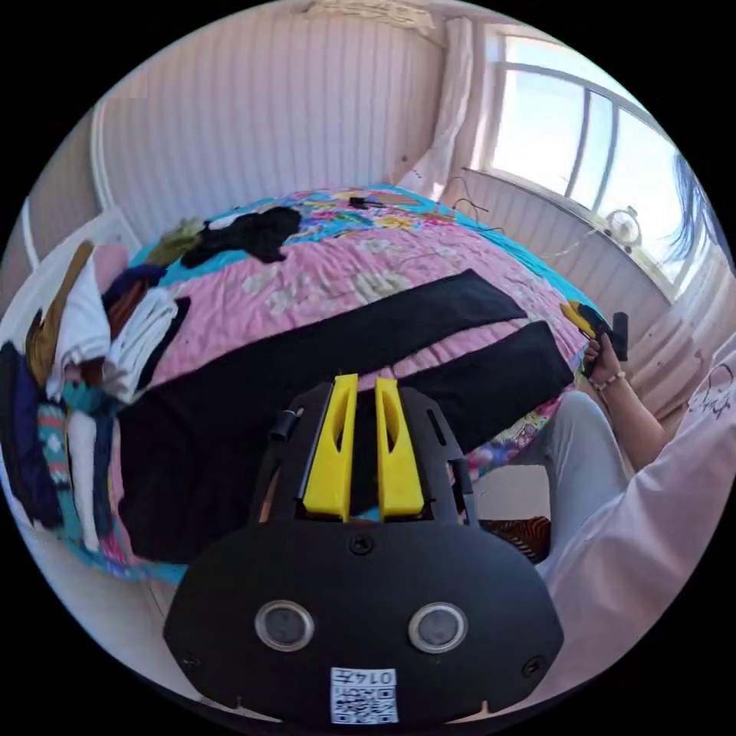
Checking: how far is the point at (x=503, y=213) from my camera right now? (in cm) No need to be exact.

The point at (x=503, y=213) lies at roughly 118 cm from the camera.

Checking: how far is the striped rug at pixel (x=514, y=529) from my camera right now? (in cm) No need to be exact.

The striped rug at pixel (x=514, y=529) lies at roughly 32 cm from the camera.

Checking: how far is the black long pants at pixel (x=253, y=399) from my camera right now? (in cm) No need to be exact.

The black long pants at pixel (x=253, y=399) lies at roughly 33 cm from the camera.

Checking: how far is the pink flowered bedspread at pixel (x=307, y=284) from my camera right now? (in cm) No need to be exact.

The pink flowered bedspread at pixel (x=307, y=284) lies at roughly 53 cm from the camera.

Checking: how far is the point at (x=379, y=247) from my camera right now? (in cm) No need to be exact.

The point at (x=379, y=247) lies at roughly 65 cm from the camera.

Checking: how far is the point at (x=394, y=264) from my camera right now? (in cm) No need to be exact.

The point at (x=394, y=264) lies at roughly 59 cm from the camera.

